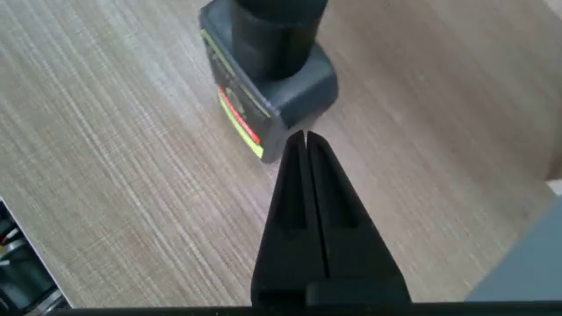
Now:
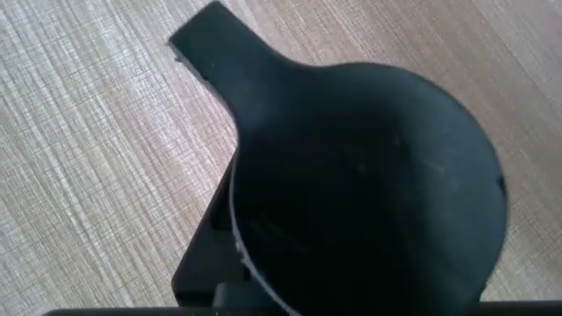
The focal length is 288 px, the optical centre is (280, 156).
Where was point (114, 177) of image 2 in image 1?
[116, 108]
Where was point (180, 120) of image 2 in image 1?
[163, 65]
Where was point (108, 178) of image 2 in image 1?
[111, 108]
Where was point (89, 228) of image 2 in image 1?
[99, 144]
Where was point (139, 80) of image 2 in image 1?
[129, 37]
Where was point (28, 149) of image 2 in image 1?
[48, 90]
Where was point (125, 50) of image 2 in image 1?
[117, 16]
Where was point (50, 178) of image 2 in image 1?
[67, 110]
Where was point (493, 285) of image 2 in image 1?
[411, 174]
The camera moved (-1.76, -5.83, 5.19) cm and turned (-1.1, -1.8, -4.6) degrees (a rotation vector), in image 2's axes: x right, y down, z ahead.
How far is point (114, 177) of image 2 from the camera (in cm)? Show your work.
Same point in image 1: (116, 108)
Lens distortion: small
Corrected for the turn = (116, 108) rotated by (1.1, 1.8, 4.6) degrees = (132, 91)
Parallax in y = 91 - 177 = -86 px
Pixels from centre = 91 - 156 = -65 px
Depth = (focal length * move down - pixels from centre * move ahead) / parallax = (288 * (-5.83) - (-65) * 5.19) / (-86) = (-1679.04 - (-337.35)) / (-86) = -1341.69 / (-86) = 15.6 cm
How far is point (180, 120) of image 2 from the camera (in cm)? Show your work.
Same point in image 1: (163, 65)
Lens distortion: small
Corrected for the turn = (163, 65) rotated by (1.1, 1.8, 4.6) degrees = (180, 51)
Parallax in y = 51 - 120 = -69 px
Pixels from centre = 51 - 156 = -105 px
Depth = (focal length * move down - pixels from centre * move ahead) / parallax = (288 * (-5.83) - (-105) * 5.19) / (-69) = (-1679.04 - (-544.95)) / (-69) = -1134.09 / (-69) = 16.4 cm
